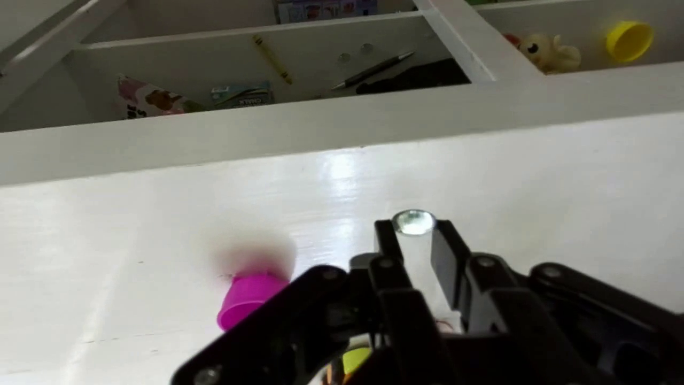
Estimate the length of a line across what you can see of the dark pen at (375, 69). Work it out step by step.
Real span ≈ 13.2 cm
Edge pixels: (334, 90), (412, 51)
Span in the image = √((412 − 334)² + (90 − 51)²) = 87 px
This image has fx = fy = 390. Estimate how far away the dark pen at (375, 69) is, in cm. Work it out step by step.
Distance = focal length × real span ÷ span in the image = 390 × 13.2 ÷ 87 = 59.2 cm
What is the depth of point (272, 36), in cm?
56.7
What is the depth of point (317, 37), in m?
0.57
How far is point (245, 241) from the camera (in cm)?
28.3
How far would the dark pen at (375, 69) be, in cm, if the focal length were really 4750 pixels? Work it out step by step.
Distance = focal length × real span ÷ span in the image = 4750 × 13.2 ÷ 87 = 720.7 cm
